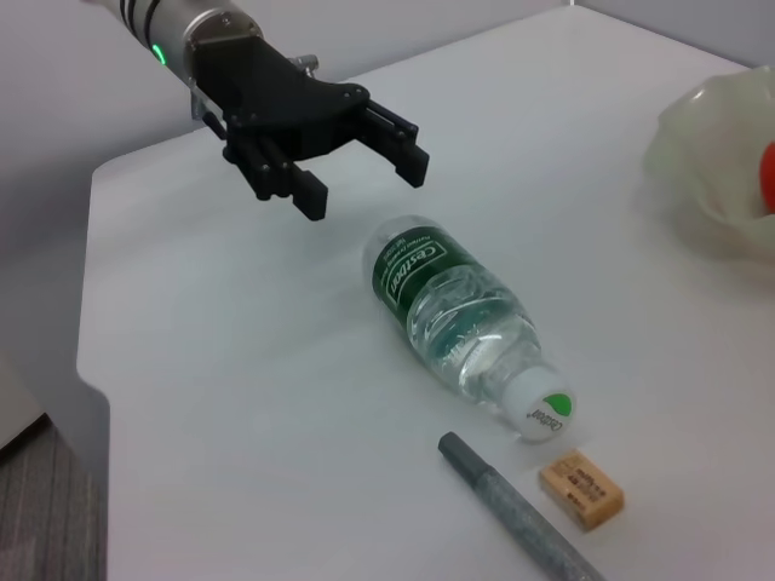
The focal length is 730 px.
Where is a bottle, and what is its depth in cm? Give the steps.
Location: (469, 329)
Edges: (431, 369), (509, 291)
Apparent size = √((509 − 431)² + (369 − 291)²) = 110 px
Physical size ≈ 5.8 cm
Distance from the camera = focal length × physical size / apparent size = 730 × 5.8 / 110 = 38.5 cm
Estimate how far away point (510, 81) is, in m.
0.746
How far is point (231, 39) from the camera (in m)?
0.451
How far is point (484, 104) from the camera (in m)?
0.715
